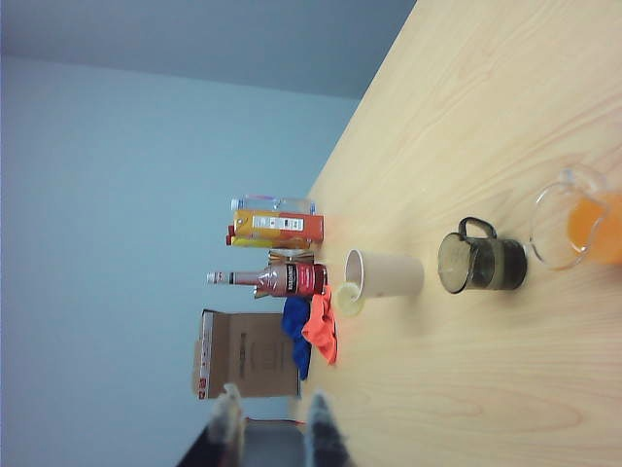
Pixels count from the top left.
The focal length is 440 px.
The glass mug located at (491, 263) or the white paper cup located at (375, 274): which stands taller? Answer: The white paper cup
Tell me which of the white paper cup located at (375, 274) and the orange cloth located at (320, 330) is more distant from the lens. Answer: The orange cloth
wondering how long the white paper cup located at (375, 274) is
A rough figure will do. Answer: 11 centimeters
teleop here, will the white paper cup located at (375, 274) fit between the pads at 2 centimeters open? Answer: Nope
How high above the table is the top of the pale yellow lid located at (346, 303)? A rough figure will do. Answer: 11 centimeters
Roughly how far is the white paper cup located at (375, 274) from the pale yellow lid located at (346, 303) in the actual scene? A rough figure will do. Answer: 7 centimeters
